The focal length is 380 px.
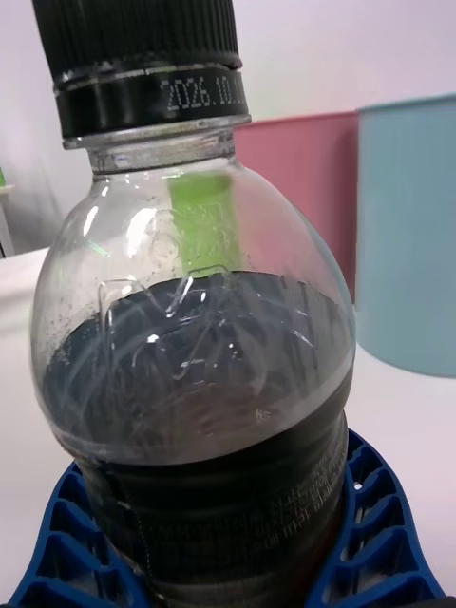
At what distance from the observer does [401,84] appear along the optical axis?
0.418m

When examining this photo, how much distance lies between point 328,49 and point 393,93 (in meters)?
0.107

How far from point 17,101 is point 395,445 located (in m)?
1.624

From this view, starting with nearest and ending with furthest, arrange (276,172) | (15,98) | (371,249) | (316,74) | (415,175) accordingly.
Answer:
(415,175)
(371,249)
(276,172)
(316,74)
(15,98)

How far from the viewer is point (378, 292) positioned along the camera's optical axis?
337 mm

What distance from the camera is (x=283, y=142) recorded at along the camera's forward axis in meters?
0.372

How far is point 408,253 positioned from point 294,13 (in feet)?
1.277

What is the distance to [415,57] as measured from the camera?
1.309ft

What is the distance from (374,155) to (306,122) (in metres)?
0.093

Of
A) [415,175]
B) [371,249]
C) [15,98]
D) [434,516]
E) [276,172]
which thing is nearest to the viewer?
[434,516]

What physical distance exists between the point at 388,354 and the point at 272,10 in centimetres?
48.3

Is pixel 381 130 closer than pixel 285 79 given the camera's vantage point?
Yes

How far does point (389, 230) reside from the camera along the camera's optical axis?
1.007 ft

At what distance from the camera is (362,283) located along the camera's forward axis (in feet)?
1.182

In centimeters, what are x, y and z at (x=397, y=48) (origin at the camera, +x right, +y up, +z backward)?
(19.2, 28.6, -40.8)

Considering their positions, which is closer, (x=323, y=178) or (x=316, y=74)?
(x=323, y=178)

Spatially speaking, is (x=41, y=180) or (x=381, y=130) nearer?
(x=381, y=130)

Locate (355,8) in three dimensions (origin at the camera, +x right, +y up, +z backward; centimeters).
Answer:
(15.1, 34.4, -42.4)

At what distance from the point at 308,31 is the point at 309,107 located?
8.8 cm

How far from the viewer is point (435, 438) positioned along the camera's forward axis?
26.3 cm

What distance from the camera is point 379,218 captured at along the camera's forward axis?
1.026 feet

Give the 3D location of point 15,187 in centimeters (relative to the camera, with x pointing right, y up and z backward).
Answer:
(-97.2, 55.7, -172.4)

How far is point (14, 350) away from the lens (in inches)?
17.52
